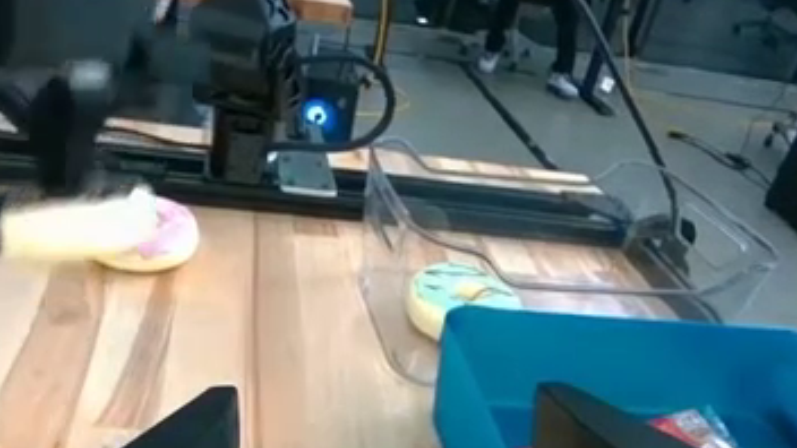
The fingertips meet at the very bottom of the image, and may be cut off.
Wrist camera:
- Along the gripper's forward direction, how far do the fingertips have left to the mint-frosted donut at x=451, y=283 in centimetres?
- about 39.7 centimeters
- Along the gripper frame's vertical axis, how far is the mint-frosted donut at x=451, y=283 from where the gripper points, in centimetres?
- 11.7 centimeters down
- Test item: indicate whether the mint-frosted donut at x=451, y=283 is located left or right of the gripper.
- right
